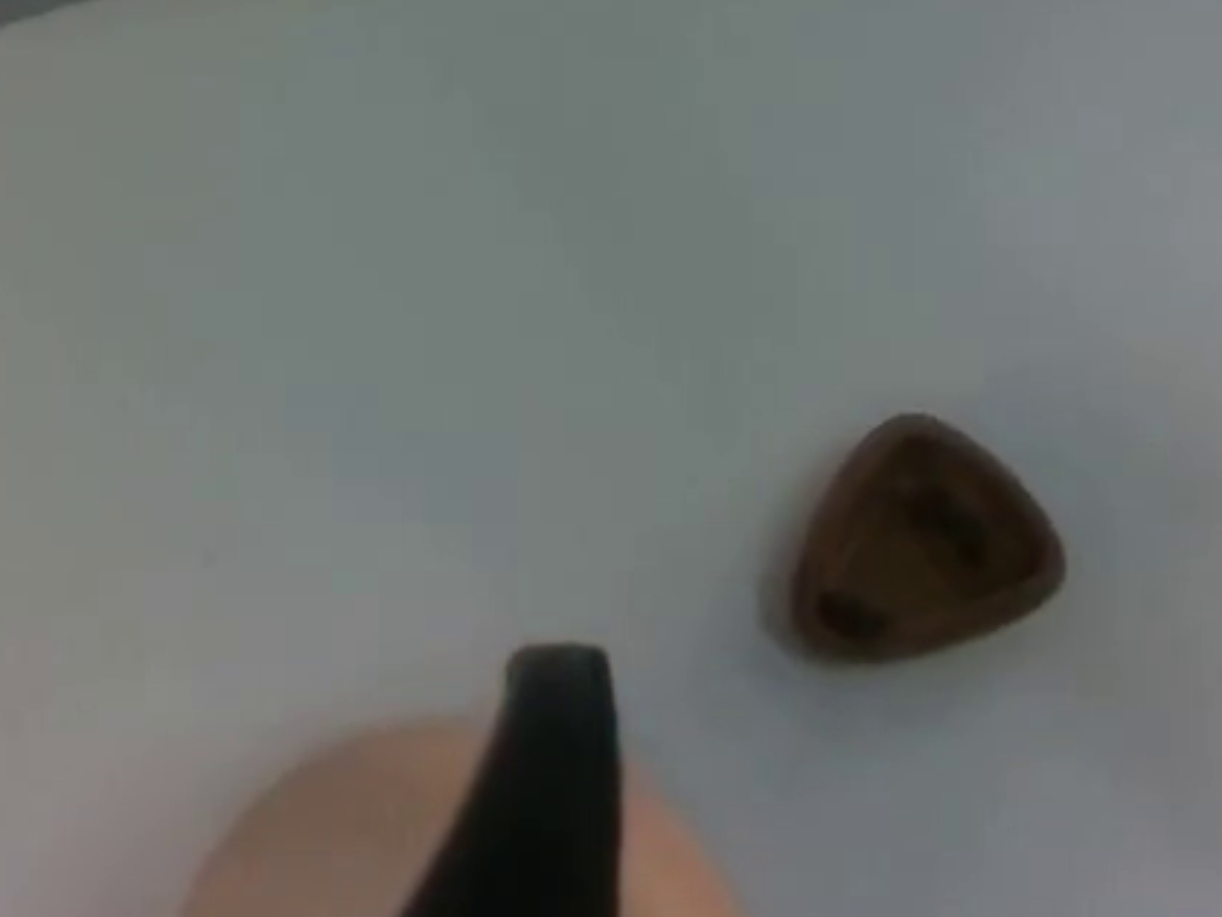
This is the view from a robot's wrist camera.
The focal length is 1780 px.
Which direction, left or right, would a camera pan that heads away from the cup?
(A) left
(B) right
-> A
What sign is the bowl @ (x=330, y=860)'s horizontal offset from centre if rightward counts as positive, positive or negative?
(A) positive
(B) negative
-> B
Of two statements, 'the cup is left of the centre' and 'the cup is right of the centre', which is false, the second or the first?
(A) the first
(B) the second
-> A
